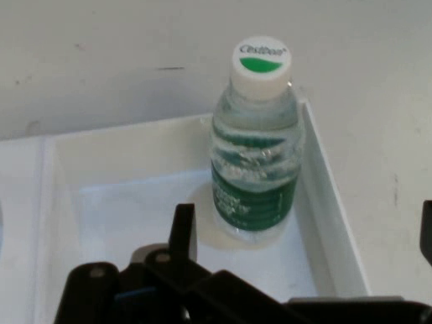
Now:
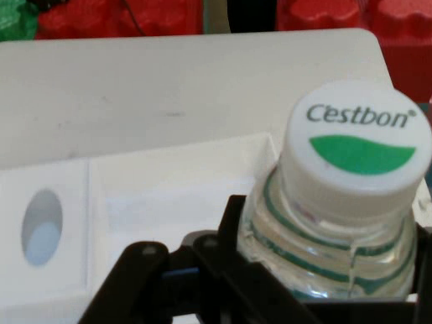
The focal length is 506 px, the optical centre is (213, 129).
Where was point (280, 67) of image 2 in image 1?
[312, 5]
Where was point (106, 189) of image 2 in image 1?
[75, 176]
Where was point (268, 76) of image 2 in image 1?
[295, 17]
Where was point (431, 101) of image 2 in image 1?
out of view
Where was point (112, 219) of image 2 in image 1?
[85, 216]
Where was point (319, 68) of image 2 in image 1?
[364, 6]
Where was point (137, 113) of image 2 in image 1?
[122, 67]
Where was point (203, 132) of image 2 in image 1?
[209, 93]
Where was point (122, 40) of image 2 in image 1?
out of view
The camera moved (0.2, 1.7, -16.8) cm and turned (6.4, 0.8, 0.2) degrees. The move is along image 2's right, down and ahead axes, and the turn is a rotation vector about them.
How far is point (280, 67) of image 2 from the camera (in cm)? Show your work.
Match in image 1: (312, 5)
Lens distortion: small
Corrected for the turn = (312, 5) rotated by (-6.4, -0.8, -0.2) degrees = (302, 63)
Parallax in x = 302 - 280 = 22 px
Pixels from centre = 302 - 213 = 89 px
Depth = (focal length × move right - pixels from centre × move ahead) / parallax = (506 × 0.2 - 89 × (-16.8)) / 22 = (101.2 - (-1495.2)) / 22 = 1596.4 / 22 = 72.6 cm
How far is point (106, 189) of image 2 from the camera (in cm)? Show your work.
Match in image 1: (75, 176)
Lens distortion: small
Corrected for the turn = (75, 176) rotated by (-6.4, -0.8, -0.2) degrees = (65, 235)
Parallax in y = 235 - 189 = 46 px
Pixels from centre = 235 - 129 = 106 px
Depth = (focal length × move down - pixels from centre × move ahead) / parallax = (506 × 1.7 - 106 × (-16.8)) / 46 = (860.2 - (-1780.8)) / 46 = 2641 / 46 = 57.4 cm
